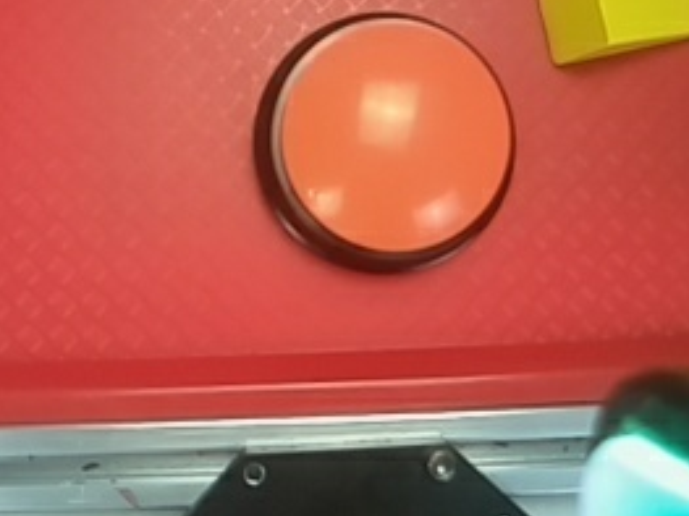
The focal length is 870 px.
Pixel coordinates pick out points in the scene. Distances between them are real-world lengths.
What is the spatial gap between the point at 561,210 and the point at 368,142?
8.1 centimetres

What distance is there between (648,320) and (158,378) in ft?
0.553

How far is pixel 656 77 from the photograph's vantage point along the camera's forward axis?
1.002 ft

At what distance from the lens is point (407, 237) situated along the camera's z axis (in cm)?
26.5

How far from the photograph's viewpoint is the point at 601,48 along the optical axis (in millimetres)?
281

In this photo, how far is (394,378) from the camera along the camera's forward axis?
0.289 m

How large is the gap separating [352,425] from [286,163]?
3.54 inches

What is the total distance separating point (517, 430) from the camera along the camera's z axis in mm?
294

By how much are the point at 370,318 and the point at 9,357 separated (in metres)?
0.123

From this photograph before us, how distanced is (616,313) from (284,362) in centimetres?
11.6

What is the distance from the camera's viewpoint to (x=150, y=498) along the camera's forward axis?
291 millimetres

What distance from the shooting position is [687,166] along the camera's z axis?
307 mm

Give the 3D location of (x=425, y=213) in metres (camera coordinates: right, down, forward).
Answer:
(0.025, -0.013, 0.265)

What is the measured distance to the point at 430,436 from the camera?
293mm

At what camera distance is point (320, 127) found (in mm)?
262

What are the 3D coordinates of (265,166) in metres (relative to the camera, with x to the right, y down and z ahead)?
(-0.025, -0.029, 0.276)

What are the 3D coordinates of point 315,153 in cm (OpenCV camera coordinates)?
(-0.8, -3.2, 26.2)

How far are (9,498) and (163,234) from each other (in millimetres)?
103
